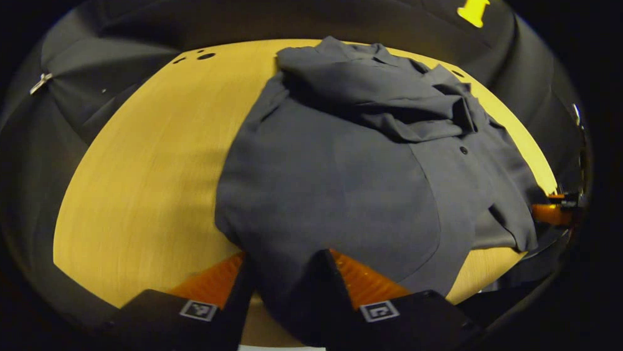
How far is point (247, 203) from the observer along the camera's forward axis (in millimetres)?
156

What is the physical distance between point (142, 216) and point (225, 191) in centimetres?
9.8

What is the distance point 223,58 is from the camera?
0.382m

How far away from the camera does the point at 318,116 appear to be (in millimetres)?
230

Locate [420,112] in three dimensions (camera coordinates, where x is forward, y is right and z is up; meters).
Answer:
(0.210, 0.137, 0.086)

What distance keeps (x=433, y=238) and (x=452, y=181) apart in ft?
0.271

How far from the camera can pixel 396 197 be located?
169 millimetres

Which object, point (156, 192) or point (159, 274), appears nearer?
point (159, 274)

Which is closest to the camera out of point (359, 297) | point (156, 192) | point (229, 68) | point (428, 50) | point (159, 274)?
point (359, 297)

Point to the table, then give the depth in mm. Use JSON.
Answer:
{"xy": [141, 179], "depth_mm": 165}

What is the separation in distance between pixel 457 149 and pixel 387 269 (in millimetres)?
196

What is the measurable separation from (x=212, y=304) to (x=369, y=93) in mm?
247

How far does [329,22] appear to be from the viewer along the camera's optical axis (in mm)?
425

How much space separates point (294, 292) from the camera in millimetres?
116

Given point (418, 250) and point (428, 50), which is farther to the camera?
point (428, 50)

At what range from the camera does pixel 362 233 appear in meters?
0.148

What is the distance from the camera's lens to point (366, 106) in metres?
0.208

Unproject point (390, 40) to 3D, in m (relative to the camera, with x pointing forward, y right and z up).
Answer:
(0.486, 0.284, 0.508)
